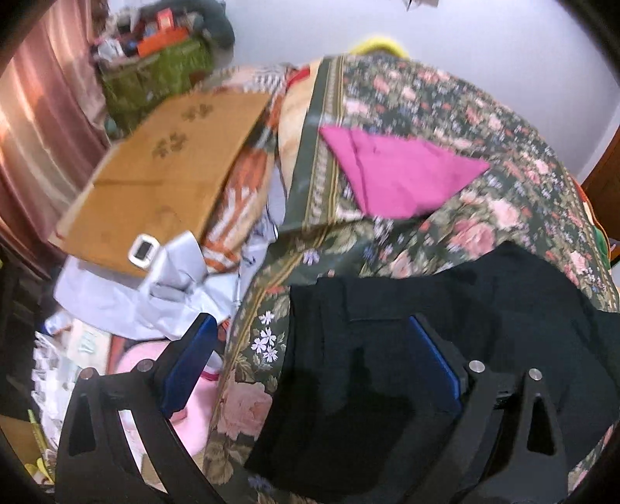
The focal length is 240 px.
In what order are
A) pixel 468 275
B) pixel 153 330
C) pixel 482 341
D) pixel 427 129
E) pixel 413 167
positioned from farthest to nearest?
pixel 427 129, pixel 413 167, pixel 153 330, pixel 468 275, pixel 482 341

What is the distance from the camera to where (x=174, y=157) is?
1.188 ft

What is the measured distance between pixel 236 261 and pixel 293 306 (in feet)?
0.56

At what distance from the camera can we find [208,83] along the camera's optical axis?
609 millimetres

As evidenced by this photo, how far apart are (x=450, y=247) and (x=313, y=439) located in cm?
23.2

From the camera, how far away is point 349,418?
5.36 inches

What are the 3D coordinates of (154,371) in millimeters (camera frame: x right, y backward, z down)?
(-54, -61, 42)

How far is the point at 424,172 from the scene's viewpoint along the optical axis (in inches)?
13.39

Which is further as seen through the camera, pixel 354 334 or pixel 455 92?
pixel 455 92

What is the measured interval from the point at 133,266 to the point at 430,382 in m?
0.34

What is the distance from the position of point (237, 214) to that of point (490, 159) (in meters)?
0.45

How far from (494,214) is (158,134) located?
0.63m

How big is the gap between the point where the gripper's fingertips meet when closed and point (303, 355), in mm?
67

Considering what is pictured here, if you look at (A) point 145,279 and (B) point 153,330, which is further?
(B) point 153,330

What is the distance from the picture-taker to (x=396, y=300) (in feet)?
0.61

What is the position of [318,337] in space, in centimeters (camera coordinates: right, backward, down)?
(0.6, -18.0, 7.0)

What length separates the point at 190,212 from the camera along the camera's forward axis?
30.6 cm

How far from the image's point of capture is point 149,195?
1.040 feet

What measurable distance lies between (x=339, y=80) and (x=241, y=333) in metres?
0.53

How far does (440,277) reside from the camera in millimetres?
193

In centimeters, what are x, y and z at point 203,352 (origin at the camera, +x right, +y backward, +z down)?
(-4.7, -9.0, 4.5)

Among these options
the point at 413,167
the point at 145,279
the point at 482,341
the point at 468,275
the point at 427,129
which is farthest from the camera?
the point at 427,129

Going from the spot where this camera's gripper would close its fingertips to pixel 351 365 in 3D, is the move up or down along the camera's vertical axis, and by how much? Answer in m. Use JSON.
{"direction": "down", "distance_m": 0.052}

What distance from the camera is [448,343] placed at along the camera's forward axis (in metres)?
0.08

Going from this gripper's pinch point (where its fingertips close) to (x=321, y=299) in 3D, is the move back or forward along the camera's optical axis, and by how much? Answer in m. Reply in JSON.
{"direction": "forward", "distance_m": 0.062}

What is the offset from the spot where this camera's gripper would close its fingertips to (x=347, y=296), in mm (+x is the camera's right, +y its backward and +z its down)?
(30, -62, 4)

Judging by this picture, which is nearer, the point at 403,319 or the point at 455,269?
the point at 403,319
